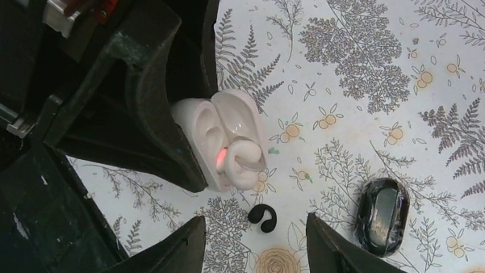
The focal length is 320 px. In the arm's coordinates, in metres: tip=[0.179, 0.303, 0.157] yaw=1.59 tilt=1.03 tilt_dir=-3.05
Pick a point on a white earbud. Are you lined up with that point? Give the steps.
White earbud: pixel (246, 151)
Spot straight below the gripper: (275, 227)
Error right in the image ~ -0.007 m
Error up in the image ~ 0.040 m
Image right, in the arm's axes = (cos(yaw), sin(yaw)) = (cos(1.59), sin(1.59)) = (-0.019, 1.000)
Image up, in the arm's axes = (-sin(yaw), cos(yaw)) = (-1.000, -0.019)
Move = error right * image right + error up * image up = -0.007 * (-0.019, 1.000) + 0.040 * (-1.000, -0.019) = (-0.040, -0.008) m
Target = tip + move = (0.179, 0.303) + (-0.040, -0.008) = (0.139, 0.295) m
Distance to move = sqrt((-0.040)**2 + (-0.008)**2) = 0.041 m
Lined up (within 0.02 m)? 0.041 >= 0.02, so no
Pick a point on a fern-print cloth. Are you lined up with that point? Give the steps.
Fern-print cloth: pixel (390, 80)
Spot straight below the gripper: (275, 227)
Error right in the image ~ 0.109 m
Error up in the image ~ 0.135 m
Image right, in the arm's axes = (cos(yaw), sin(yaw)) = (cos(1.59), sin(1.59)) = (-0.019, 1.000)
Image up, in the arm's axes = (-sin(yaw), cos(yaw)) = (-1.000, -0.019)
Move = error right * image right + error up * image up = 0.109 * (-0.019, 1.000) + 0.135 * (-1.000, -0.019) = (-0.137, 0.106) m
Target = tip + move = (0.179, 0.303) + (-0.137, 0.106) = (0.042, 0.409) m
Distance to move = sqrt((-0.137)**2 + 0.106**2) = 0.173 m
Lined up (within 0.02 m)? 0.173 >= 0.02, so no
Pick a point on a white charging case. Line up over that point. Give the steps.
White charging case: pixel (224, 119)
Spot straight below the gripper: (275, 227)
Error right in the image ~ -0.017 m
Error up in the image ~ 0.055 m
Image right, in the arm's axes = (cos(yaw), sin(yaw)) = (cos(1.59), sin(1.59)) = (-0.019, 1.000)
Image up, in the arm's axes = (-sin(yaw), cos(yaw)) = (-1.000, -0.019)
Move = error right * image right + error up * image up = -0.017 * (-0.019, 1.000) + 0.055 * (-1.000, -0.019) = (-0.055, -0.018) m
Target = tip + move = (0.179, 0.303) + (-0.055, -0.018) = (0.124, 0.285) m
Distance to move = sqrt((-0.055)**2 + (-0.018)**2) = 0.058 m
Lined up to begin with (within 0.02 m)? 0.058 >= 0.02, so no
